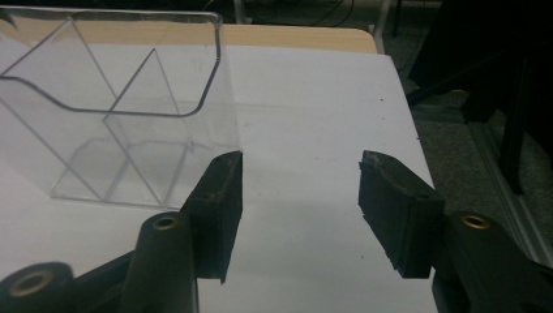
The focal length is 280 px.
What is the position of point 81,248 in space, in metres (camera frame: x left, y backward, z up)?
(0.118, -0.171, -0.056)

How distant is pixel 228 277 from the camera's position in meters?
0.158

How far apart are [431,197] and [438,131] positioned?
1.220m

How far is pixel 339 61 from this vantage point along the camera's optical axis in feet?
0.942

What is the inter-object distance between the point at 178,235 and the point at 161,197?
126mm

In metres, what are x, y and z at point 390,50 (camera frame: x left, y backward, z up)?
(-0.577, -1.420, 0.532)

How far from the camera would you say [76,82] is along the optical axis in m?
0.164

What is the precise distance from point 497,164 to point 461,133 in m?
0.169

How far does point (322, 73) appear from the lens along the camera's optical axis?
0.275 metres

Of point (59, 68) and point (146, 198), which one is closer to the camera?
point (59, 68)

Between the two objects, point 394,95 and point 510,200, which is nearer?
point 394,95

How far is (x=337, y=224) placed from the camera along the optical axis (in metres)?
0.176

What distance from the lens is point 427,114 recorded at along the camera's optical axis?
3.787ft

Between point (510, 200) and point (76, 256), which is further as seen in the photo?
point (510, 200)

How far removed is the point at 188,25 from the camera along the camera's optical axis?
153mm

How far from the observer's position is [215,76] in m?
0.135

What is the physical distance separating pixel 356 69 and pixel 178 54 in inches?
7.10
